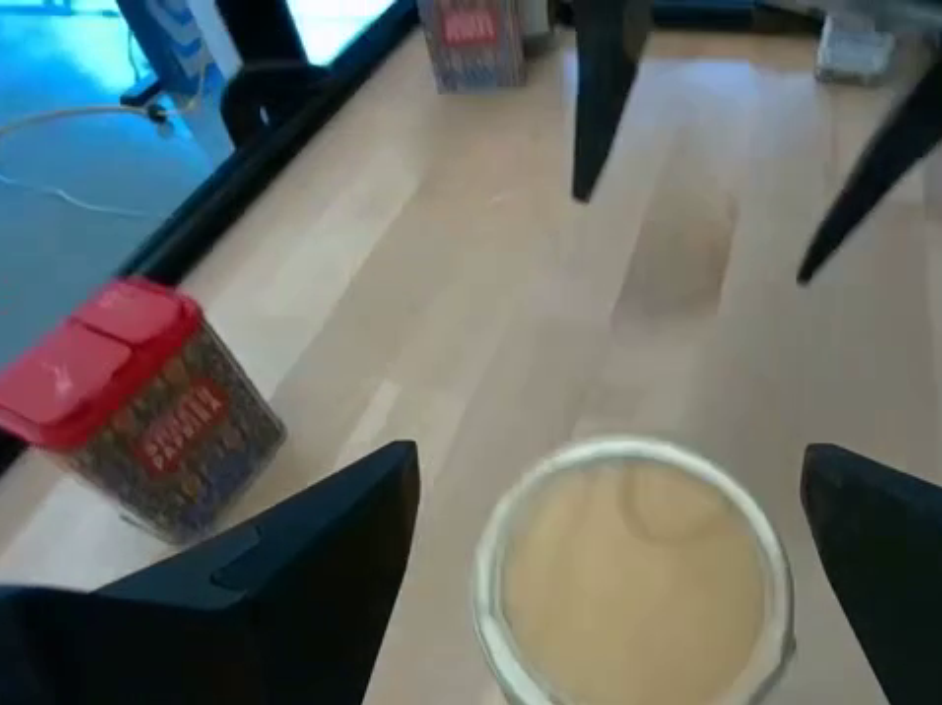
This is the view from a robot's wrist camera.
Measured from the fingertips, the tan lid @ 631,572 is 2 cm away.
